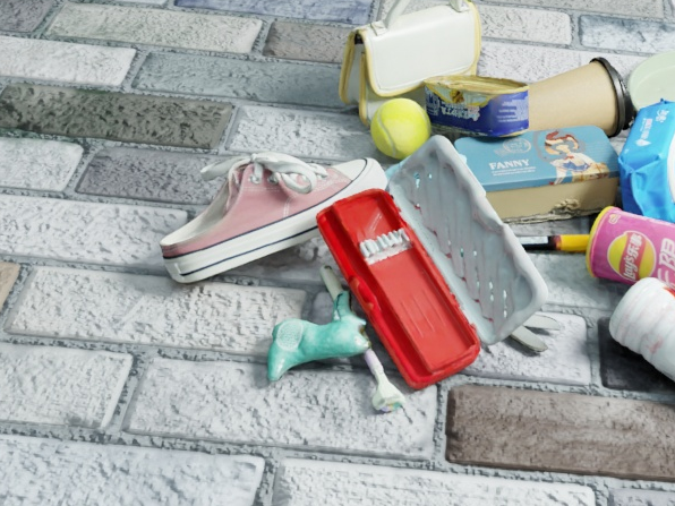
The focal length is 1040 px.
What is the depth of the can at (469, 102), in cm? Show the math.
Edge pixels: (425, 106), (528, 106)
Real size ≈ 11.1 cm
Size in the image = 528 - 425 = 103 px
Depth = focal length × real size / size in the image = 1040 × 11.1 / 103 = 112.1 cm
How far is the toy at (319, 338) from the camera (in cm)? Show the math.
Edge pixels: (267, 352), (365, 321)
Real size ≈ 9.0 cm
Size in the image = √((365 - 267)² + (352 - 321)²) = 103 px
Depth = focal length × real size / size in the image = 1040 × 9.0 / 103 = 90.9 cm
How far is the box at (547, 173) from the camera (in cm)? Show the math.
Edge pixels: (469, 168), (617, 154)
Real size ≈ 15.6 cm
Size in the image = √((617 - 469)² + (168 - 154)²) = 149 px
Depth = focal length × real size / size in the image = 1040 × 15.6 / 149 = 108.9 cm
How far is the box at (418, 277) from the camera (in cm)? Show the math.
Edge pixels: (392, 166), (507, 338)
Real size ≈ 18.6 cm
Size in the image = √((507 - 392)² + (338 - 166)²) = 207 px
Depth = focal length × real size / size in the image = 1040 × 18.6 / 207 = 93.4 cm
